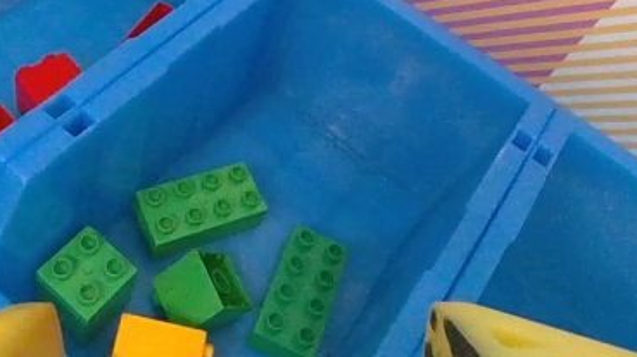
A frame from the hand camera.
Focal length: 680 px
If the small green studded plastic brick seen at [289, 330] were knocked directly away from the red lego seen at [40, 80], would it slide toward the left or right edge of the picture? right
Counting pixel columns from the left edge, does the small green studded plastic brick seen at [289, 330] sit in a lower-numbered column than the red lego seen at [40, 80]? no
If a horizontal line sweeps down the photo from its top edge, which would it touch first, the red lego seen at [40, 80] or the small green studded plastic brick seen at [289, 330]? the red lego
